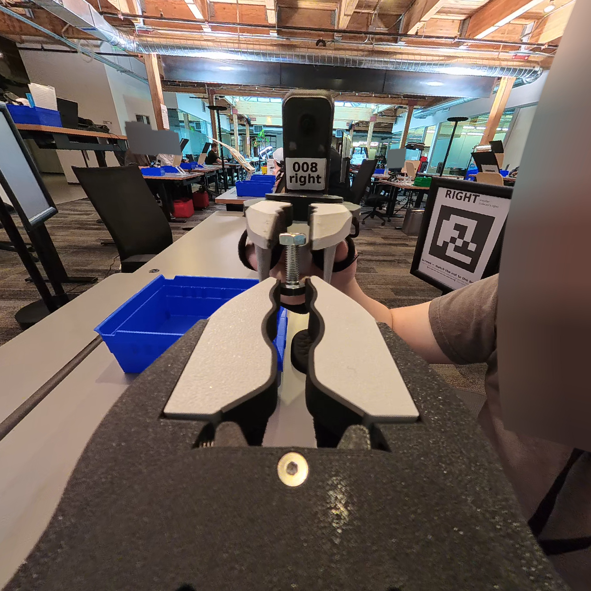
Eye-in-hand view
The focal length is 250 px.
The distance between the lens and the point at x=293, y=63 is 193.4 in.
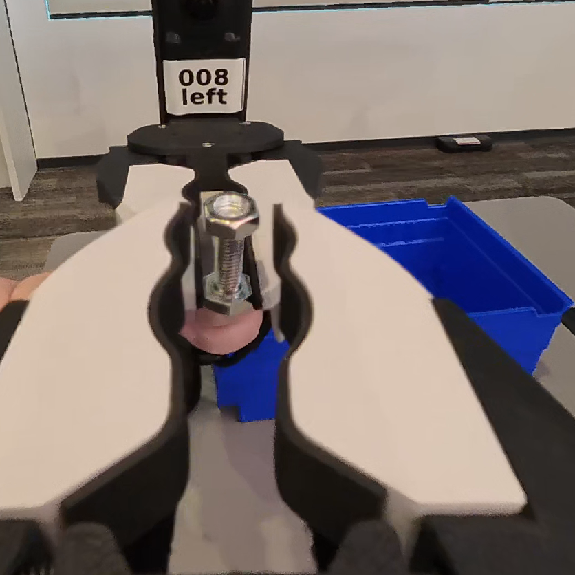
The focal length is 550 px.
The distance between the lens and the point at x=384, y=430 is 3.0 in.
